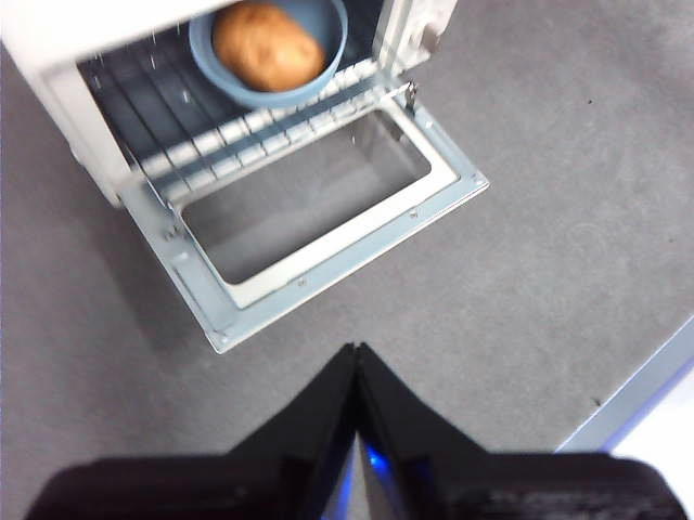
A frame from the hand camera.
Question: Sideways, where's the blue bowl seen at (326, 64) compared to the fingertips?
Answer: left by 0.024 m

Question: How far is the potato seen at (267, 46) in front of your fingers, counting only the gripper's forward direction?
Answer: 0.304 m

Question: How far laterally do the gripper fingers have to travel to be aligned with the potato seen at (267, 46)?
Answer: left by 0.068 m

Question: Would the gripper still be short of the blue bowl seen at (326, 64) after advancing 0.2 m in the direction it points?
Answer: yes

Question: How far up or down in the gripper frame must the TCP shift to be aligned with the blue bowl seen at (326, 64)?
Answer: up by 0.080 m

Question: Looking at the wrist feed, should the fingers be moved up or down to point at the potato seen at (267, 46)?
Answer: up

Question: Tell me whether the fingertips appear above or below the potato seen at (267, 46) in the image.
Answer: below

